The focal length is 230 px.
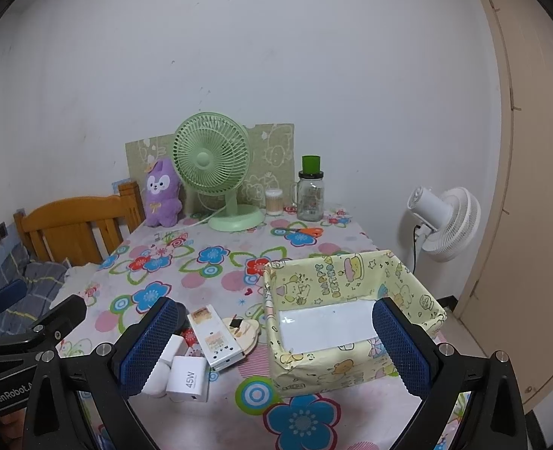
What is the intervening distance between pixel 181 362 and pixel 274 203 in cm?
54.9

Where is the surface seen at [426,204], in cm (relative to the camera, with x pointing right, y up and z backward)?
(48.9, 7.0, -64.6)

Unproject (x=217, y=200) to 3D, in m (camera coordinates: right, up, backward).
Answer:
(-0.201, 0.085, -0.779)

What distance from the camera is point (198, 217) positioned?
0.741 meters

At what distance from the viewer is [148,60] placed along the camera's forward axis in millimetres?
552

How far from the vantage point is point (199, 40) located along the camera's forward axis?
1.797ft

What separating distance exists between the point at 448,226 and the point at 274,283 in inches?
26.08

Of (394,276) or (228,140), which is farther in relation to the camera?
(228,140)

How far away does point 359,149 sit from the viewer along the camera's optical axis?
736 millimetres

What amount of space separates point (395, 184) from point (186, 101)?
79.3 cm

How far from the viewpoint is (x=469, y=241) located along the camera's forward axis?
0.544 m

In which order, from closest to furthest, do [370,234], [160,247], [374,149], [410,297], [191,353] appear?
[410,297], [191,353], [160,247], [374,149], [370,234]

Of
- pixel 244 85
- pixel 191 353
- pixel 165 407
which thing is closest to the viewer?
pixel 165 407

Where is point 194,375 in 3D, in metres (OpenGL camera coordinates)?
(-0.096, -0.176, -0.220)

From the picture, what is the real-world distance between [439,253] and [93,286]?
3.280 feet

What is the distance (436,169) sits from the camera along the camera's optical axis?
77.1cm

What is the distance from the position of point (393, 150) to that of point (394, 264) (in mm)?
602

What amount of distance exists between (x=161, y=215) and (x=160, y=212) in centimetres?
1.1

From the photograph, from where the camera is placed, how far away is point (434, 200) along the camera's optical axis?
643 millimetres

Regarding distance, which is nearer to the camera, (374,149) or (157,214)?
(157,214)

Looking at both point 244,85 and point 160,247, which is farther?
point 244,85

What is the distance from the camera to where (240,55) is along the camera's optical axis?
58.8 centimetres

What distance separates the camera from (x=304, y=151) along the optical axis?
733 millimetres
